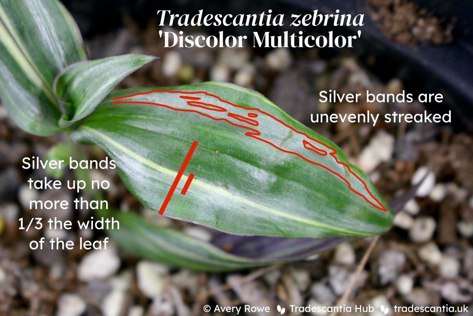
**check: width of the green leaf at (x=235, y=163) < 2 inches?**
Yep

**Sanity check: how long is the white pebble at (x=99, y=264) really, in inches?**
About 0.4 inches.

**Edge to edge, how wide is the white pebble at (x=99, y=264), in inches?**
Close to 0.3 inches.

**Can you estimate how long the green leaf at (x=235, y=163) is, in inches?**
2.1 inches or so.

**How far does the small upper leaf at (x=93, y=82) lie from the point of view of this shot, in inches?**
About 4.3 inches from the camera.

